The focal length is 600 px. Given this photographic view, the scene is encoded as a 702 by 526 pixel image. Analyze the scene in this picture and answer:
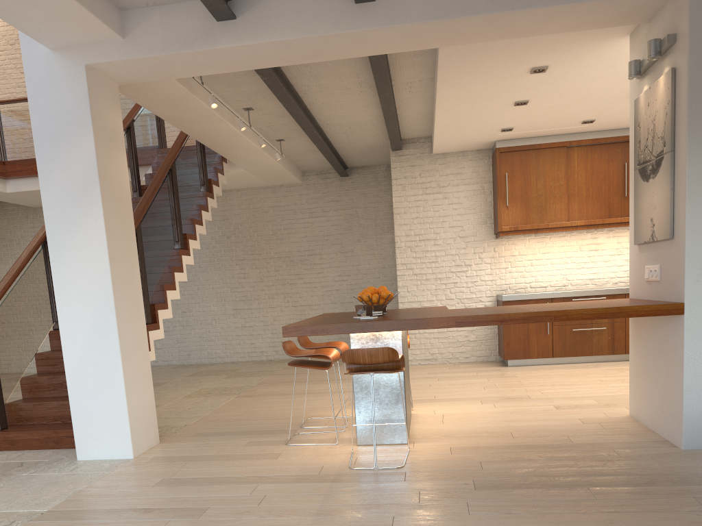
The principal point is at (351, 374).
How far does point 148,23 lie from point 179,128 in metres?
2.24

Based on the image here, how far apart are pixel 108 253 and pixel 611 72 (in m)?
4.40

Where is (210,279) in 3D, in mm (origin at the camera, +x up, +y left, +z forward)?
(1613, 2373, 10117)

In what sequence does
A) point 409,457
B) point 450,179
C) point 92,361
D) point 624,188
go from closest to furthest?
point 409,457 → point 92,361 → point 624,188 → point 450,179

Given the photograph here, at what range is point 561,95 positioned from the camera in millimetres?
5681

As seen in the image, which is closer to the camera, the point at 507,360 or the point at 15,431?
the point at 15,431

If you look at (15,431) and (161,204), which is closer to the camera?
(15,431)

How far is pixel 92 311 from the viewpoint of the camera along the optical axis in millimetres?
4271

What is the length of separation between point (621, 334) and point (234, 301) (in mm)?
6024

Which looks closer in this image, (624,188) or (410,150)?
(624,188)

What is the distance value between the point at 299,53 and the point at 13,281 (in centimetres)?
313

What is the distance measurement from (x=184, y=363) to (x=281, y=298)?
208 centimetres

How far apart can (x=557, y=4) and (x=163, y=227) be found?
4216mm

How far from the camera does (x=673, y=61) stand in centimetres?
360

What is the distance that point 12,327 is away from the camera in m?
5.21

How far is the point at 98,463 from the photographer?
435 centimetres

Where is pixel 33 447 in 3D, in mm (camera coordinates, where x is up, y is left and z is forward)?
(-599, 2590, 4882)

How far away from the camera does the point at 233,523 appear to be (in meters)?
3.03

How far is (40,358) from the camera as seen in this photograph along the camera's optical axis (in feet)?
18.3

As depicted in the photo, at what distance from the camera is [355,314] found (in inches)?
198

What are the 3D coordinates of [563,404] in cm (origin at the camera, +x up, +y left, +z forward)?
(-27, -187, 526)

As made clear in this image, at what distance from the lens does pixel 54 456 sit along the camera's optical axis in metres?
4.63

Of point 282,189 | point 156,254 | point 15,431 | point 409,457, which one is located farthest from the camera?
point 282,189
